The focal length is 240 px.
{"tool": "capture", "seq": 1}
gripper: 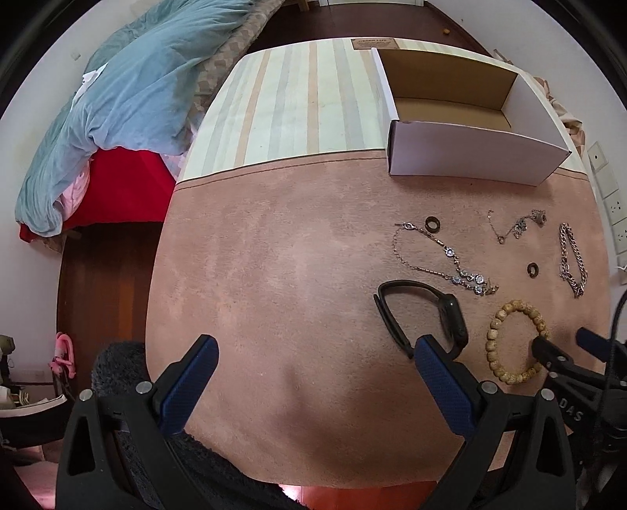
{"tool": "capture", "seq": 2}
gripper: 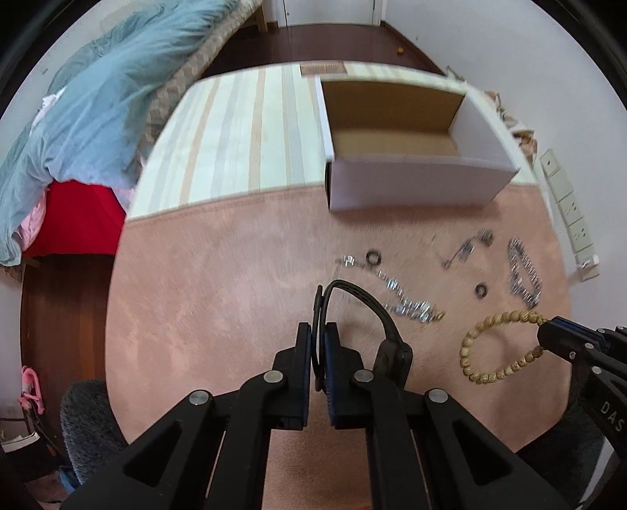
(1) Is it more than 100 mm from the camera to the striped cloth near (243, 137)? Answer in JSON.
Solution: {"value": true}
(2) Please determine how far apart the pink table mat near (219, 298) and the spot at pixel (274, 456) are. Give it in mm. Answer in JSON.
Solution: {"value_mm": 147}
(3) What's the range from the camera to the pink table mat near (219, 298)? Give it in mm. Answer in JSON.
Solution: {"value_mm": 197}
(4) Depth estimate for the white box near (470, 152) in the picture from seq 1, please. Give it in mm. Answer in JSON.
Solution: {"value_mm": 149}
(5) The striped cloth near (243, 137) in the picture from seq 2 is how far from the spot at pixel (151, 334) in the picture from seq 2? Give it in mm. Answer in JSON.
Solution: {"value_mm": 242}
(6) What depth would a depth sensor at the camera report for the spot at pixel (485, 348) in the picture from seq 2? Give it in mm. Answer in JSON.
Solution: {"value_mm": 172}
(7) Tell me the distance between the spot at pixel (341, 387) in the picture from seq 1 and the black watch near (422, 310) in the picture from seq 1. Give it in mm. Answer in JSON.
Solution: {"value_mm": 87}
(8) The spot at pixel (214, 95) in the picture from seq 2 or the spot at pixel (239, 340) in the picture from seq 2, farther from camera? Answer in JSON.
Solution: {"value": "spot at pixel (214, 95) in the picture from seq 2"}
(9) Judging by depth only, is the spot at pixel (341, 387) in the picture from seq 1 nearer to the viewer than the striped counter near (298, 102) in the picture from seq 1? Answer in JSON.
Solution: {"value": true}
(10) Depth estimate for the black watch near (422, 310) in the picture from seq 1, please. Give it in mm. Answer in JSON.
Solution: {"value_mm": 171}
